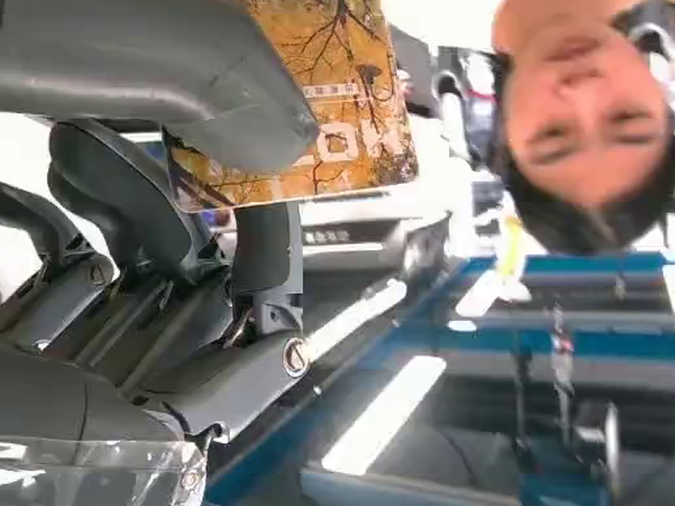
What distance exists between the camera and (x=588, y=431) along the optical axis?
1.912 metres

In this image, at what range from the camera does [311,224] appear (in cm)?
850.6

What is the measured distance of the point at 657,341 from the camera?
3996 millimetres

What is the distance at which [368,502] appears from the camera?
8.118 ft
